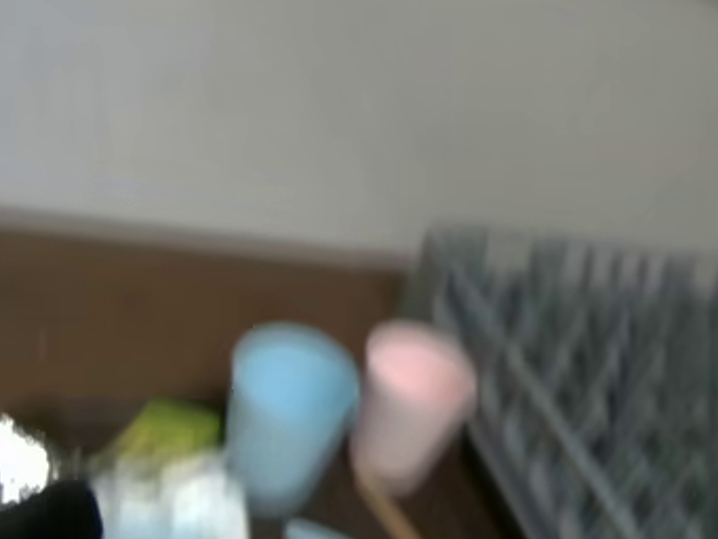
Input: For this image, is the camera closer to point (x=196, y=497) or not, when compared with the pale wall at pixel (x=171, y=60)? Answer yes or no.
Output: yes
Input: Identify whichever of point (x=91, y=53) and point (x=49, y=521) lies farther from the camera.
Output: point (x=91, y=53)
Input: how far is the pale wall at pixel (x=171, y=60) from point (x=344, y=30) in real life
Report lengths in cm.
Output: 14.5
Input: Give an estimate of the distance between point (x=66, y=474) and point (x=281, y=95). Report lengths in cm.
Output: 35.7
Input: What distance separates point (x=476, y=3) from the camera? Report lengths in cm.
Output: 60.8
